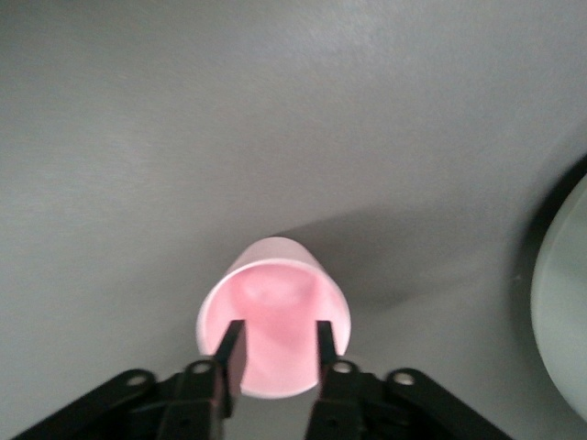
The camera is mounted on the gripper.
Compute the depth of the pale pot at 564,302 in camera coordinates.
8.0 in.
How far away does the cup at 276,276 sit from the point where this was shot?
9.0 in.
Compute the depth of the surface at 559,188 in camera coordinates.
9.1 in.
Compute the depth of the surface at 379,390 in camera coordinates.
4.4 in.
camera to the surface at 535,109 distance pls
8.6 in.
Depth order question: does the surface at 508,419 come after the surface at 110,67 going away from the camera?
Yes.
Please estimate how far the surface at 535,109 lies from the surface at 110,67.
10.6 in.
